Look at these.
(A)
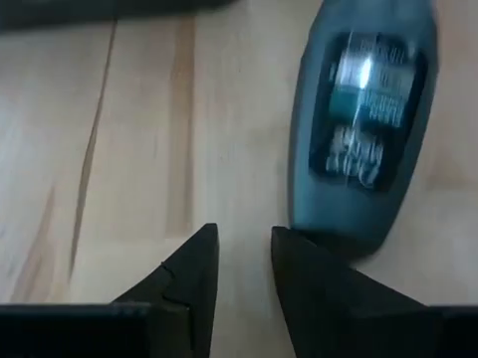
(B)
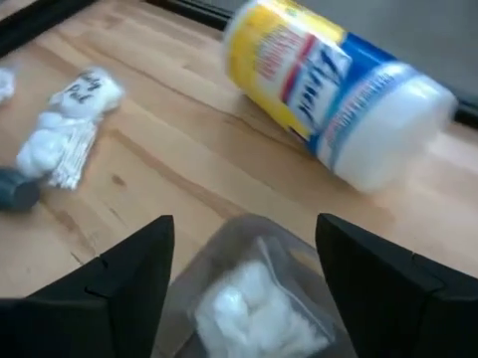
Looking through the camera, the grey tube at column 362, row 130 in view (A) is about 4.1 inches away.
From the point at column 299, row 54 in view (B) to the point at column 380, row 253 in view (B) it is 9.7 inches.
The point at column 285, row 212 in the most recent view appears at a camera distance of 12.5 inches.
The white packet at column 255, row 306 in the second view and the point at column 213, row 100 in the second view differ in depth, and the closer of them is the white packet at column 255, row 306 in the second view.
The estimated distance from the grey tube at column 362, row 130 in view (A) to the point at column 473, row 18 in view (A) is 4.7 inches.
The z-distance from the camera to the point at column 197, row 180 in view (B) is 13.5 inches.
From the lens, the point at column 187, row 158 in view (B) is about 14.2 inches away.
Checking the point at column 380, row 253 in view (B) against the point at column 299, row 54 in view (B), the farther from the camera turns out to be the point at column 299, row 54 in view (B).
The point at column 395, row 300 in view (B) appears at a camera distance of 2.7 inches.
